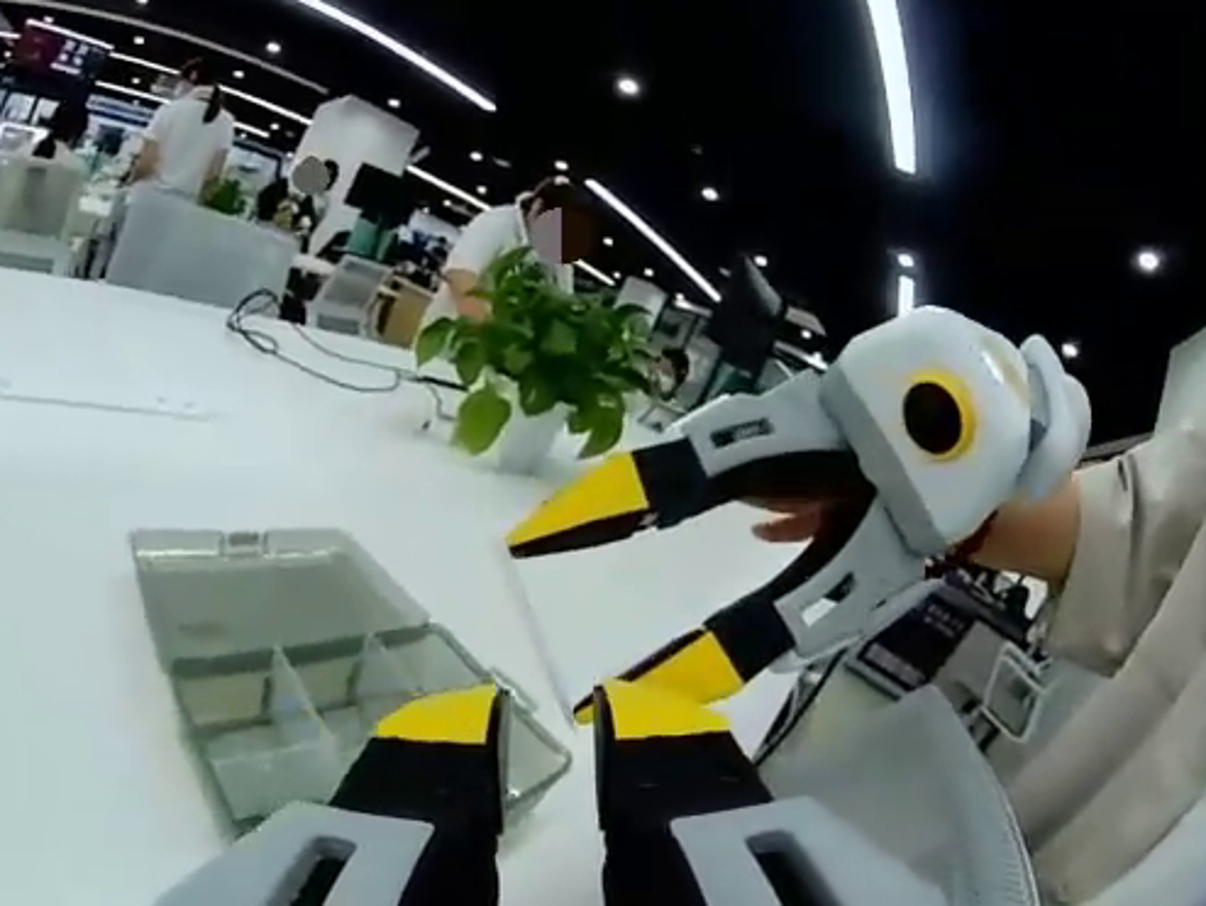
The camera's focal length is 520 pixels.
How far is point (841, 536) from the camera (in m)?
0.157
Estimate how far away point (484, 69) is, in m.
3.724
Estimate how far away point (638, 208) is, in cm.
533.4
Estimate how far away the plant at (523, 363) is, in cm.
74.1
